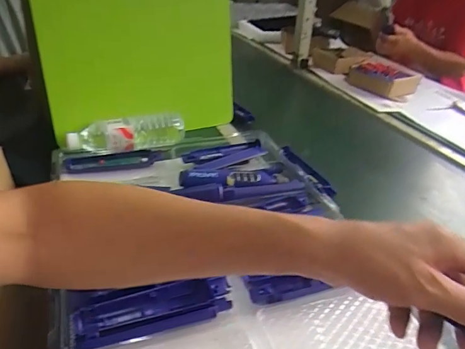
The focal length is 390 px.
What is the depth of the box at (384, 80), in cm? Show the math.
Opposite edges: (349, 69), (415, 92)
Physical size ≈ 24.4 cm
Size in pixels = √((415 − 349)² + (92 − 69)²) = 70 px
Distance = focal length × physical size ÷ size in pixels = 390 × 24.4 ÷ 70 = 135.9 cm
